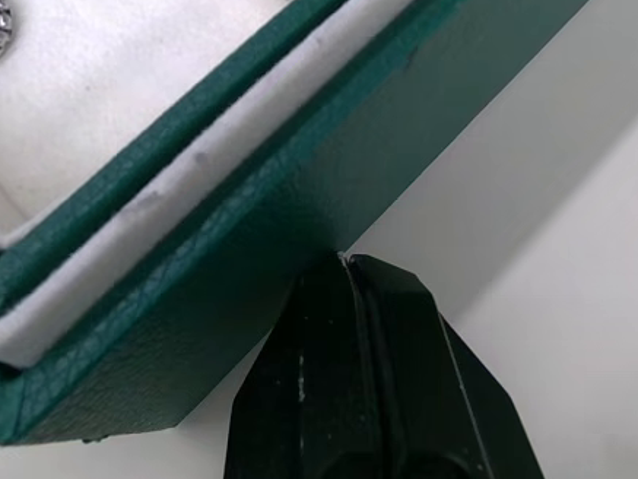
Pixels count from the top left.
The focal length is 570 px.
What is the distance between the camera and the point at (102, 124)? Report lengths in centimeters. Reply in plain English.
The distance between the lens and the point at (102, 124) is 11.9cm.
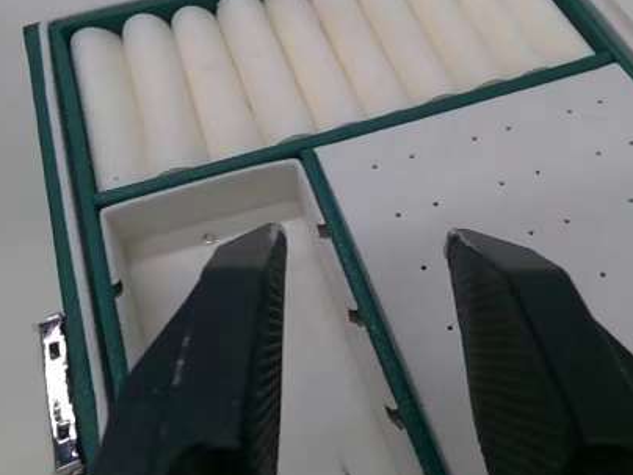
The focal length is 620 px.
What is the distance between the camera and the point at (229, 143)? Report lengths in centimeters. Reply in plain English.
The distance between the lens and the point at (229, 143) is 15.2cm.
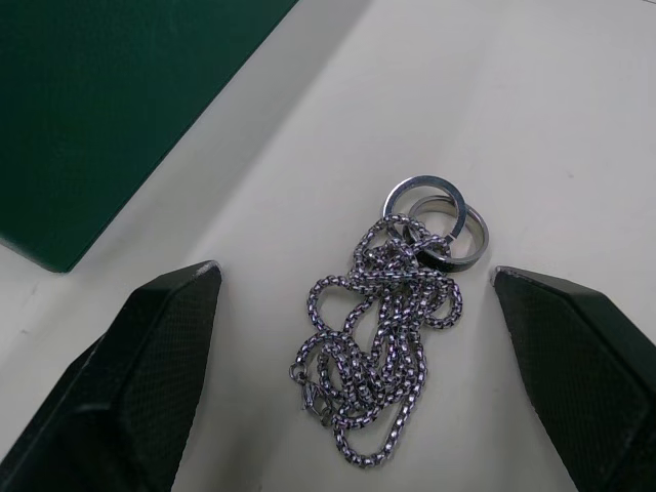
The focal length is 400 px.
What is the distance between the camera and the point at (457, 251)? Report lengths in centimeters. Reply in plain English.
The distance between the lens and the point at (457, 251) is 10.3cm.
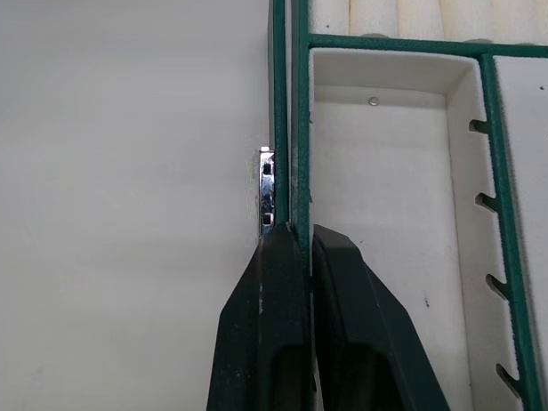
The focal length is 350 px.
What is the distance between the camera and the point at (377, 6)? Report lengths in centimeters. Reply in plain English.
The distance between the lens and the point at (377, 6) is 11.7cm.
